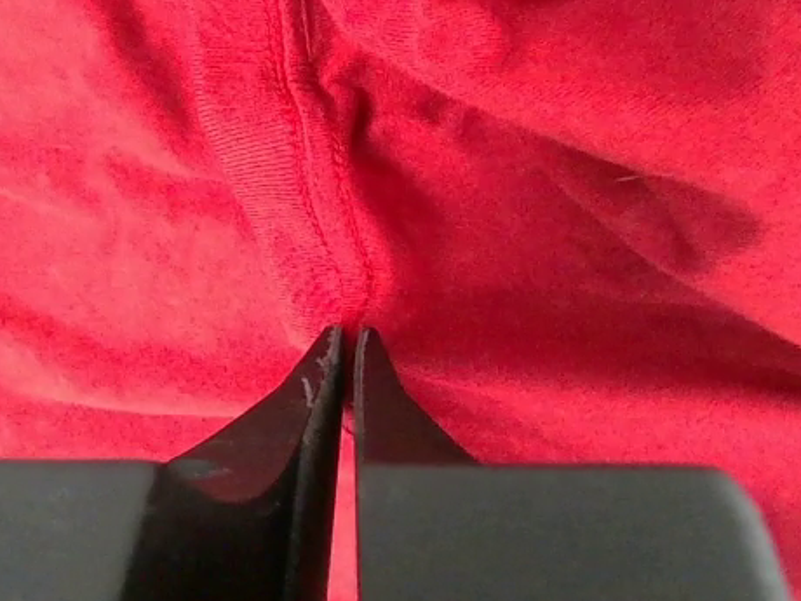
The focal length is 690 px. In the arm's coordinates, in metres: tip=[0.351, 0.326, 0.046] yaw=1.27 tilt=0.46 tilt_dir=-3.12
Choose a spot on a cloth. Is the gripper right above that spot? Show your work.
Cloth: pixel (558, 114)
Going straight down, the gripper lands at: (354, 333)
Offset right in the image: about 0.038 m
Offset up in the image: about 0.053 m
Image right, in the arm's axes = (cos(yaw), sin(yaw)) = (cos(1.27), sin(1.27)) = (0.296, 0.955)
Image up, in the arm's axes = (-sin(yaw), cos(yaw)) = (-0.955, 0.296)
Move = offset right * image right + offset up * image up = 0.038 * (0.296, 0.955) + 0.053 * (-0.955, 0.296) = (-0.039, 0.052) m
Target = tip + move = (0.351, 0.326) + (-0.039, 0.052) = (0.312, 0.378) m
Length of the move = sqrt((-0.039)^2 + 0.052^2) = 0.065 m
Lined up (within 0.02 m)? 0.065 >= 0.02, so no
